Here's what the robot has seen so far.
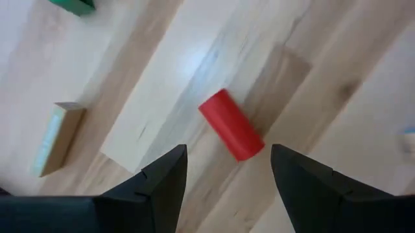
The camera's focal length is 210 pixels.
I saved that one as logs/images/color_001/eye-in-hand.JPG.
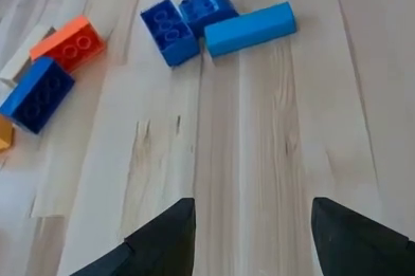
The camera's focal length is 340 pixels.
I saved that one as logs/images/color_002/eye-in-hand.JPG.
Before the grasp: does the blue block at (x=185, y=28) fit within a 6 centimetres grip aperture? Yes.
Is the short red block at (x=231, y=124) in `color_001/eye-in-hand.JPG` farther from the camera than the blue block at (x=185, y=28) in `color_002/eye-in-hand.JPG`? No.
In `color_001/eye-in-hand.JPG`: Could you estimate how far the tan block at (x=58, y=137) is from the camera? Approx. 20.2 centimetres.
